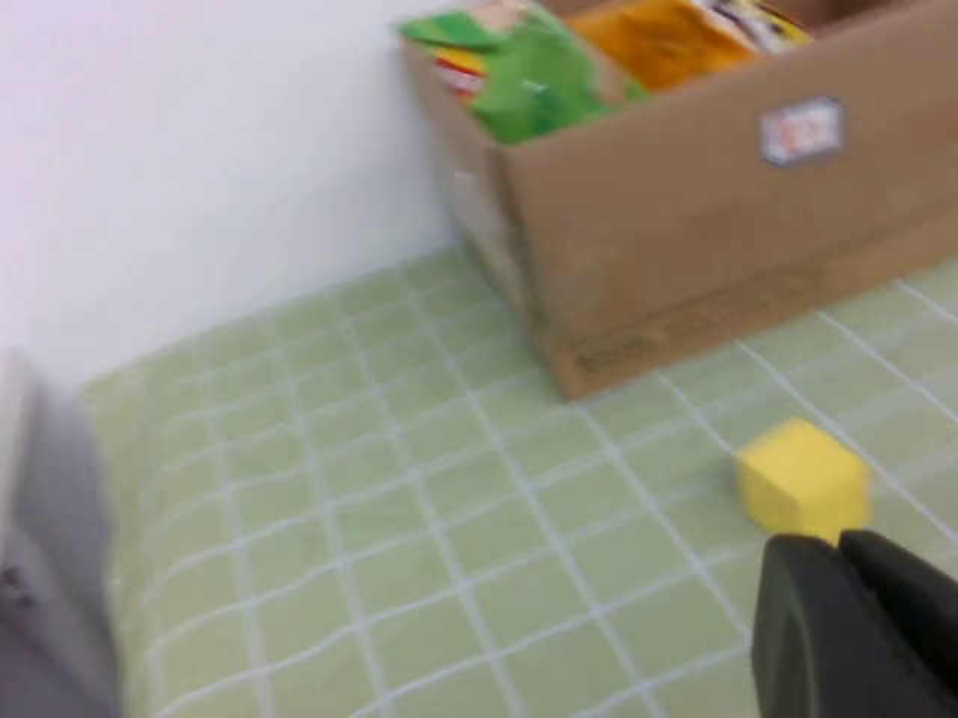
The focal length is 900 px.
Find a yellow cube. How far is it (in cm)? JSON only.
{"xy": [804, 476], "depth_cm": 37.3}
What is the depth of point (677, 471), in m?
0.438
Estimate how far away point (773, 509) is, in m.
0.385
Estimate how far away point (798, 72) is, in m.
0.410
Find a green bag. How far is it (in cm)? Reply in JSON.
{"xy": [524, 68], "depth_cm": 45.2}
